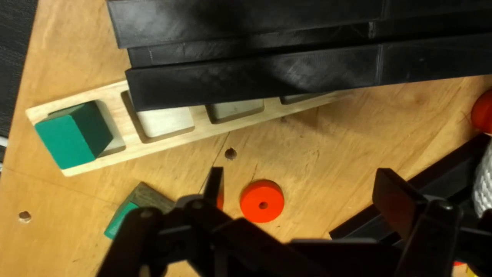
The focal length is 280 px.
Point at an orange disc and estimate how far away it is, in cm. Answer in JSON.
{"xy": [262, 196], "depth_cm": 22.8}
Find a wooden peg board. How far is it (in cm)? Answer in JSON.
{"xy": [132, 125], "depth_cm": 19.3}
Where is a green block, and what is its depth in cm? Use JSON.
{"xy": [74, 133], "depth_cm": 17.0}
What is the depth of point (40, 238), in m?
0.240
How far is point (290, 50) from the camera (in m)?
0.170
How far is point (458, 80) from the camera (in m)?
0.213
